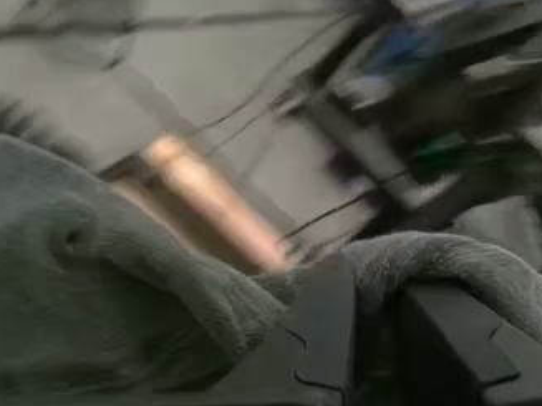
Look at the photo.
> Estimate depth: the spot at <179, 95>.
about 317.2 centimetres
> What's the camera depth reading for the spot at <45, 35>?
about 273.1 centimetres
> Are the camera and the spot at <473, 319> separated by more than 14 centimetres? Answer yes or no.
no
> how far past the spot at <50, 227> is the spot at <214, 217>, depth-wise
about 74.7 centimetres
